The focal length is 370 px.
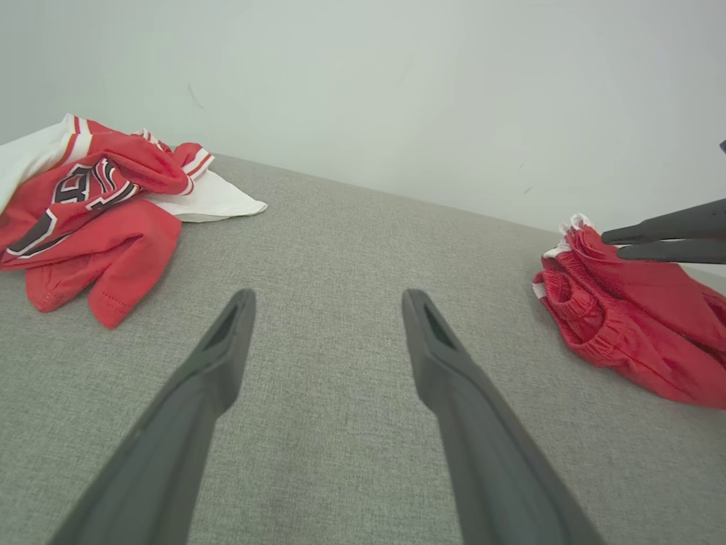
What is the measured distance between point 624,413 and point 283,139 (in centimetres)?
52.7

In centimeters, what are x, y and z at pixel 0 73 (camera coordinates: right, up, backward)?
(-55.7, 30.7, -48.9)

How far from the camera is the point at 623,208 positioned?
67.1 cm

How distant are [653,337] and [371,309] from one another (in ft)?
0.641

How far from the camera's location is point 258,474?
17.5 cm

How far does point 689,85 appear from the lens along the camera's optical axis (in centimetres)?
55.3

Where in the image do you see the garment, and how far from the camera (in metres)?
(658, 332), 0.272 metres

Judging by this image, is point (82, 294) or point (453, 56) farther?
point (453, 56)

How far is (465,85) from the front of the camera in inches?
21.33

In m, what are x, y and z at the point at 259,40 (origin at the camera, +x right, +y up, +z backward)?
(-0.142, 0.323, -0.492)

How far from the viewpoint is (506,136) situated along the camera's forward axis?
588mm

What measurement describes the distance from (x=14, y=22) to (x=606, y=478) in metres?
0.831

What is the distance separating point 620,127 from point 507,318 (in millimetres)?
470

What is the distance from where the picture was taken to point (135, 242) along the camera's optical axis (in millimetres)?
204

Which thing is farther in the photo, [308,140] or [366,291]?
[308,140]

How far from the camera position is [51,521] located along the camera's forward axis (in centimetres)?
13.9

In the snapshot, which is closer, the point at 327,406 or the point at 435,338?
the point at 435,338

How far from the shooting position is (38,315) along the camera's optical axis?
20.2cm
